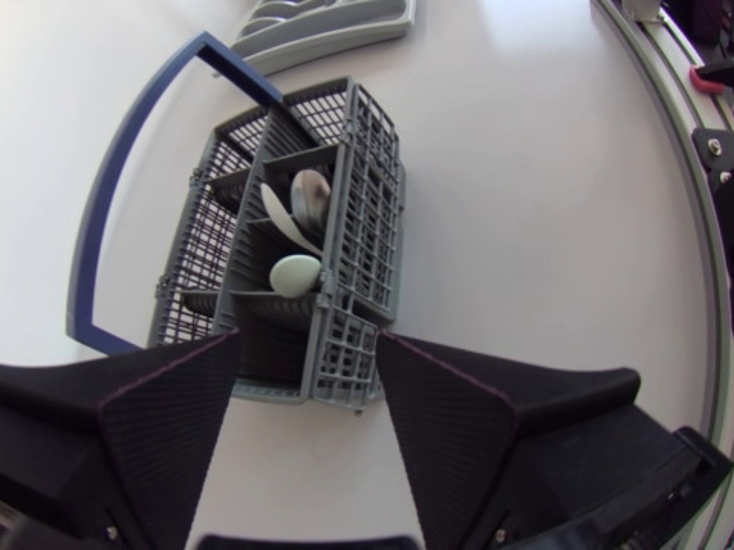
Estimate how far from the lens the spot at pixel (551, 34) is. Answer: Looks like 29.3 cm.
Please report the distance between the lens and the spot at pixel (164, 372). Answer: I'd estimate 5.1 cm.
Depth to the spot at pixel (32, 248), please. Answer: 41.6 cm or so.
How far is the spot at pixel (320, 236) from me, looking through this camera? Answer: I'd say 20.7 cm.
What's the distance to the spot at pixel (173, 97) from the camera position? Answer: Somewhere near 68.3 cm.
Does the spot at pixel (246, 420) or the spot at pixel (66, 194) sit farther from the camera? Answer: That's the spot at pixel (66, 194).
